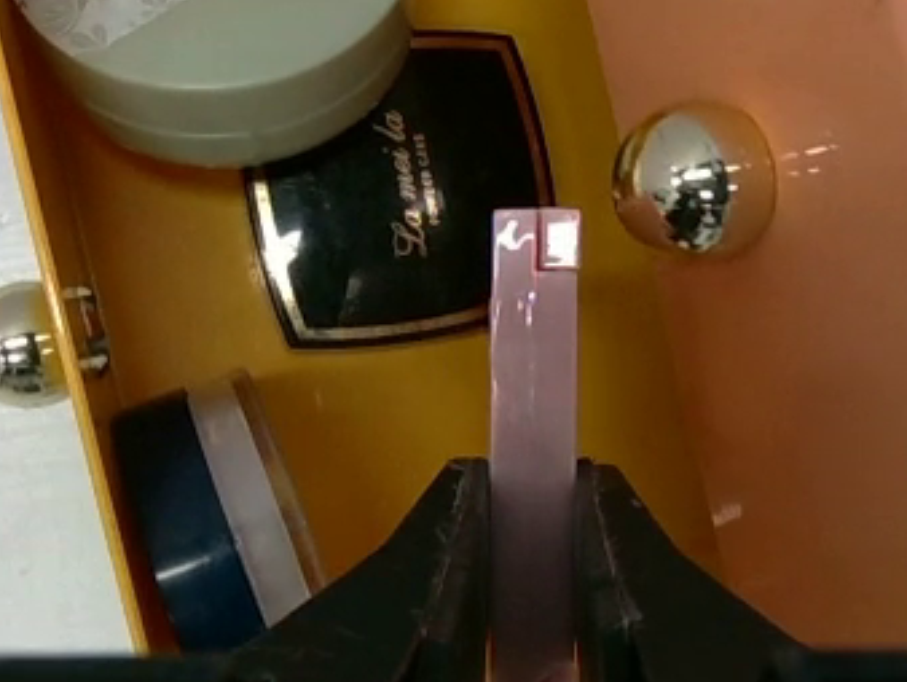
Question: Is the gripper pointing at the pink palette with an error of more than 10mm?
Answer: yes

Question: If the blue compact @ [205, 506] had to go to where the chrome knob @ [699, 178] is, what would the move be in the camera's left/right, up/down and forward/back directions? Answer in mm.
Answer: right: 77mm, up: 49mm, back: 35mm

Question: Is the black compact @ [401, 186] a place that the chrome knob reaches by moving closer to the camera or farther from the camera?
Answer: farther

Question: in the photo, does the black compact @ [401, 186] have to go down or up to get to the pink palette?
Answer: down

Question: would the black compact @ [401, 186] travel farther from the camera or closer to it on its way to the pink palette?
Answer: closer

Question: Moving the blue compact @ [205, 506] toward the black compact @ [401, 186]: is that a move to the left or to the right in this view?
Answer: right

